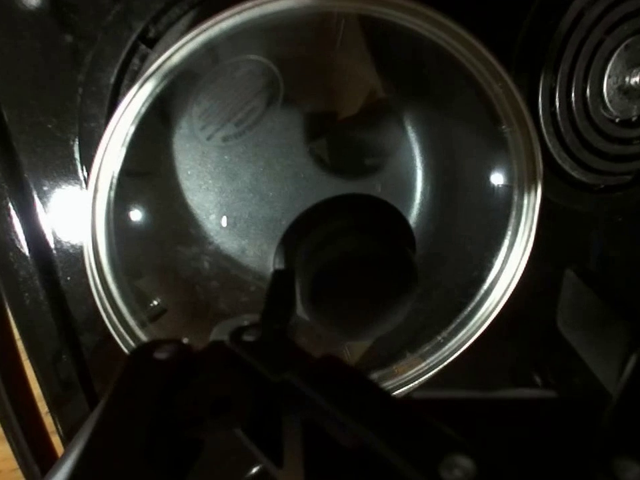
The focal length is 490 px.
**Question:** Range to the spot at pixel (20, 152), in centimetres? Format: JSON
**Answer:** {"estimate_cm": 26.1}

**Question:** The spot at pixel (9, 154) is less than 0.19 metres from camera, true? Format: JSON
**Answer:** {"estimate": false}

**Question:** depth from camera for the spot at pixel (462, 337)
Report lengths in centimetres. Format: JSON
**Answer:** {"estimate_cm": 23.7}

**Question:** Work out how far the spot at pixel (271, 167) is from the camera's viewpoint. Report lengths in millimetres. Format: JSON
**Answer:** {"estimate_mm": 290}

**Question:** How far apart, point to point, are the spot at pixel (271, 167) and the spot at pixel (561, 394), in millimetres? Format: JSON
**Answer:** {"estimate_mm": 337}

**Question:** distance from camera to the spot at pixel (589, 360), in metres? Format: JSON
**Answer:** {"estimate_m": 0.139}

